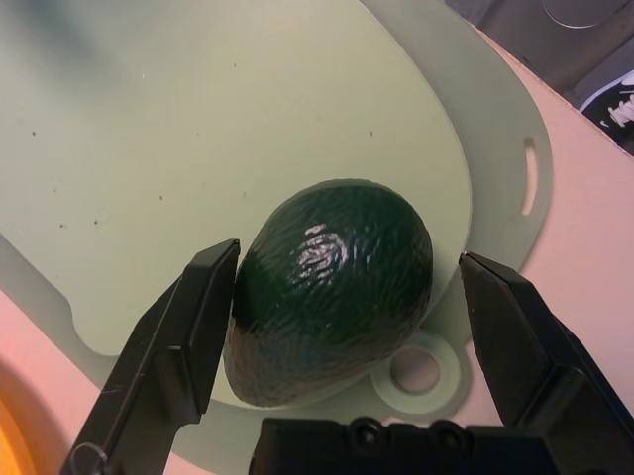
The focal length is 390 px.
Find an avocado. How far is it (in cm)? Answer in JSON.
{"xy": [327, 308], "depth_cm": 9.4}
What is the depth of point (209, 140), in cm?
16.8
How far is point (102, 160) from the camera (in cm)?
18.0
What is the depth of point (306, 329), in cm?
9.7
